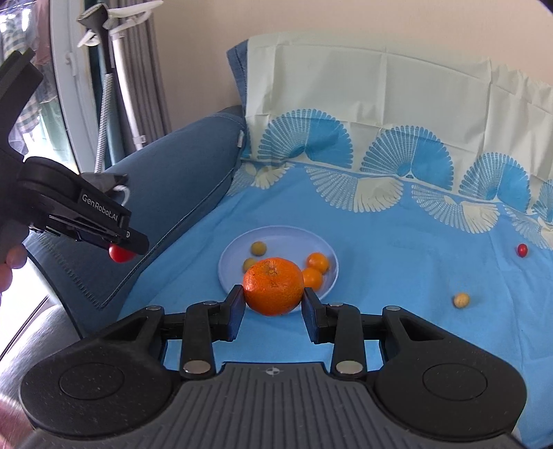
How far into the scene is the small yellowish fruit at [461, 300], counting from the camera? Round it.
13 inches

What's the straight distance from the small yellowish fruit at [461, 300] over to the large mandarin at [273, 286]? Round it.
15 inches

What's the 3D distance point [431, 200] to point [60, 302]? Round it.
31 inches

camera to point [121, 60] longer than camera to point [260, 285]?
Yes

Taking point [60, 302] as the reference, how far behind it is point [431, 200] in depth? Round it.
12 inches

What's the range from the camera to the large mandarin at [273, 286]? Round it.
5 inches

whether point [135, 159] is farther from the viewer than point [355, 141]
No

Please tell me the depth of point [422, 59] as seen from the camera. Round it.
19 inches

